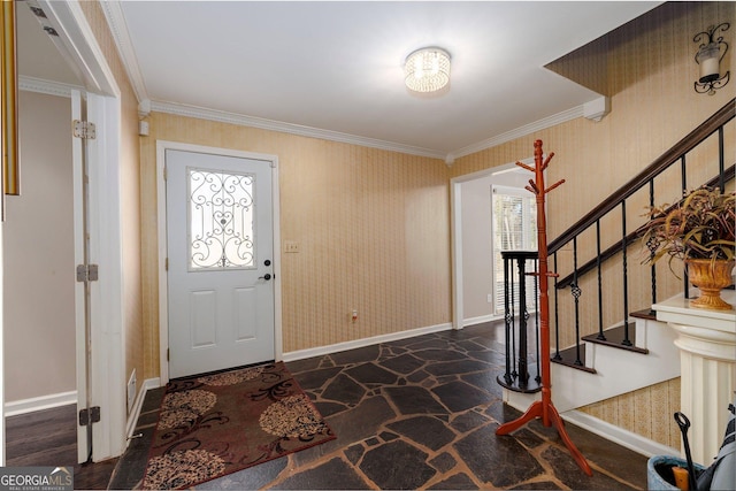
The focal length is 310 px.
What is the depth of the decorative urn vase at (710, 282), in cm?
125.4
